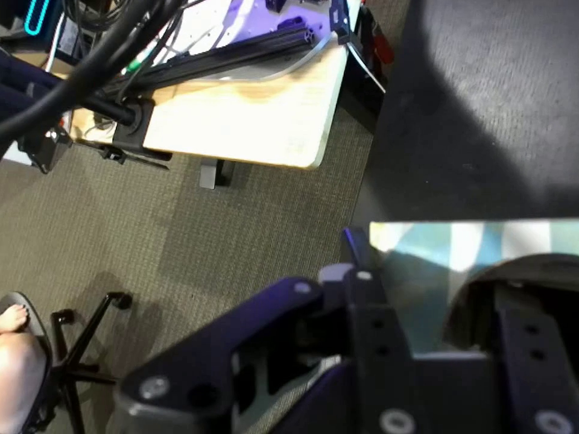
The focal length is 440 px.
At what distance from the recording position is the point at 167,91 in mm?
728

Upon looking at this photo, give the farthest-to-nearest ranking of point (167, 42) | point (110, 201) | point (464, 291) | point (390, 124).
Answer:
point (110, 201) → point (167, 42) → point (390, 124) → point (464, 291)

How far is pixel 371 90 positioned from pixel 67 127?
590 mm

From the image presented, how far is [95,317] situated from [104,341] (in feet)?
0.566

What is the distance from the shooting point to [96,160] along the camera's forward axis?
212.9 centimetres

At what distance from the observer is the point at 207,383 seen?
3.55 inches

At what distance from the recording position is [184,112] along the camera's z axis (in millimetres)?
698

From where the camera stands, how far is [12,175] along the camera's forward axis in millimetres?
2548

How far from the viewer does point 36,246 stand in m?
2.298

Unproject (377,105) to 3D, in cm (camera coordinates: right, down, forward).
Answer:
(14.9, -19.1, 75.3)

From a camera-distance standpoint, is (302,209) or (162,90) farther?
(302,209)

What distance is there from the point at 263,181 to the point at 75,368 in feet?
3.477

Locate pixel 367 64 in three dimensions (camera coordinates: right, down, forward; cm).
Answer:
(10.4, -20.5, 59.2)

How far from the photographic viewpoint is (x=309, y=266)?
1394mm

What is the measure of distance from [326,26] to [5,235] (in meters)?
2.534

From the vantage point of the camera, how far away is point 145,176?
1.914m

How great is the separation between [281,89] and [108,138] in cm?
37.4

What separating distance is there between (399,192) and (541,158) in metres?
0.148

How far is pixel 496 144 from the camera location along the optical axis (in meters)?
0.467

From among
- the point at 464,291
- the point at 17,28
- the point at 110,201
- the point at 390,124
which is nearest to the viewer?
the point at 464,291

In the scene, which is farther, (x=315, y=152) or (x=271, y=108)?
(x=271, y=108)

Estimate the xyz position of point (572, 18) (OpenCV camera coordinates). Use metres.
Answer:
(0.287, -0.201, 0.449)

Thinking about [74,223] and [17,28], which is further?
[74,223]
